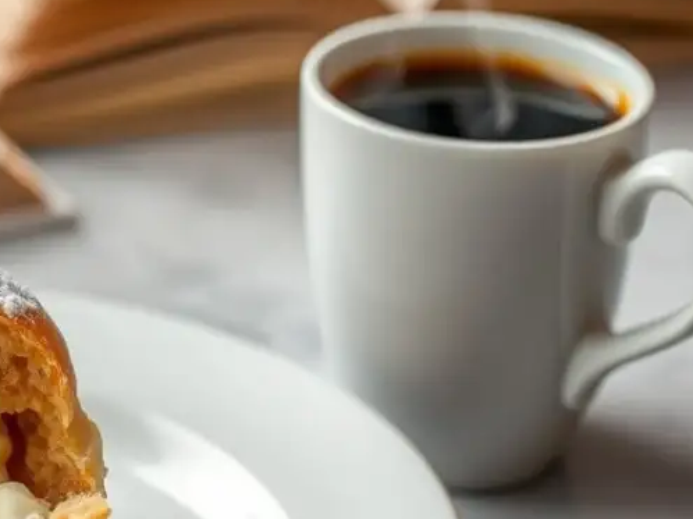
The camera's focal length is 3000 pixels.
What distance is the point at 562,317 from the camera at?
=> around 645 mm
Find the distance between the white coffee mug located at 494,249 and the camera.
=> around 637 mm
the camera and the point at 469,107 less than 1200 mm apart?
=> yes
Find the real distance, not the image one, between the point at 562,317 and the white coffee mug located at 494,249.
=> around 24 mm
camera to the point at 6,483 distance pls
=> around 602 mm
For the log: distance between the point at 6,483 and the point at 469,107?
=> around 149 mm
